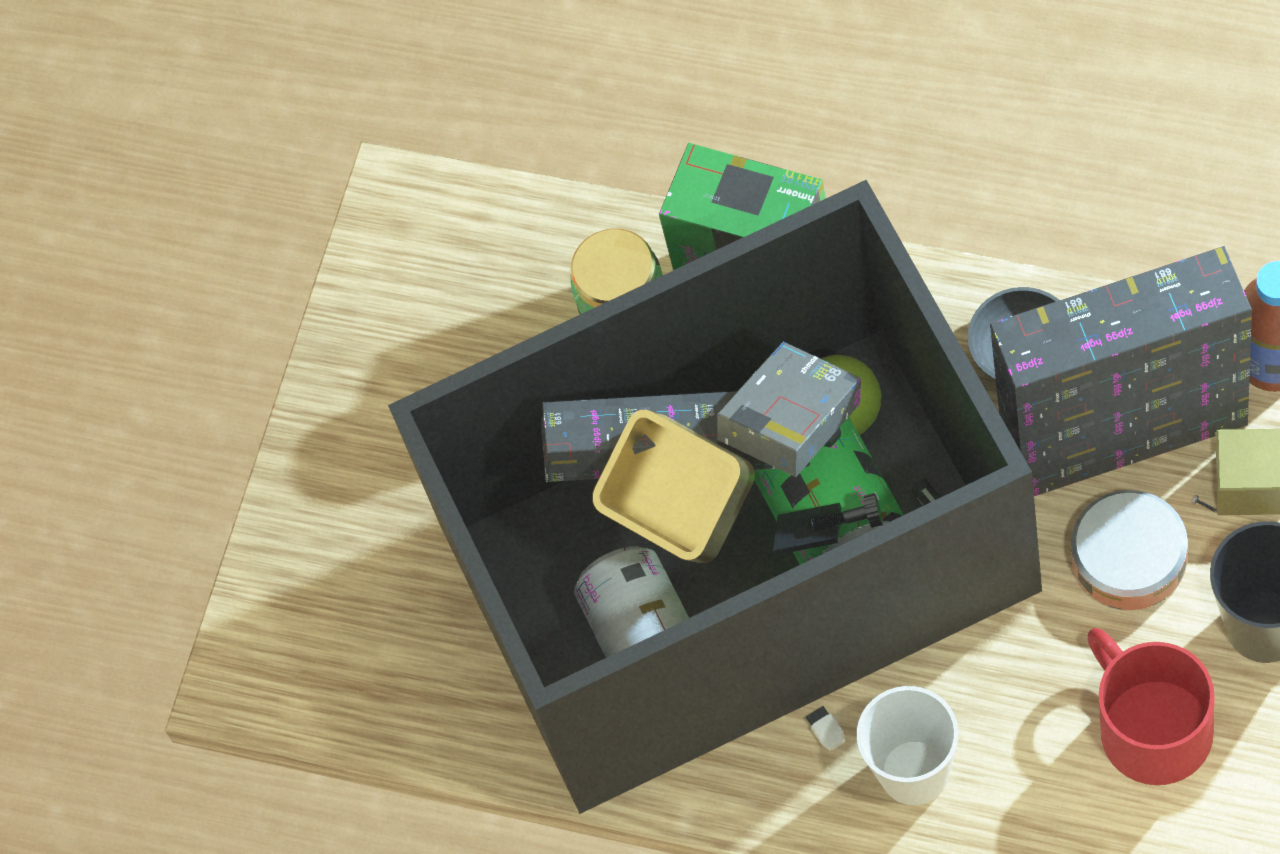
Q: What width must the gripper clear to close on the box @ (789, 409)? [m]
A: 0.09 m
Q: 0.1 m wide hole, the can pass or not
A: yes
